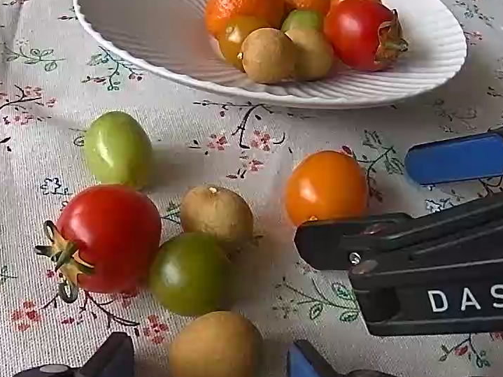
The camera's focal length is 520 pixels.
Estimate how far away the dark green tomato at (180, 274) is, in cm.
16.7
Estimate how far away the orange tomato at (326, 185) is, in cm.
20.2
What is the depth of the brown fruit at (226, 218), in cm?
18.4
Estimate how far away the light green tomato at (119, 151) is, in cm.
20.9
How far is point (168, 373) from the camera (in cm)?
16.1
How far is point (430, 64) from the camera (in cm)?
23.1
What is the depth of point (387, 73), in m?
0.238
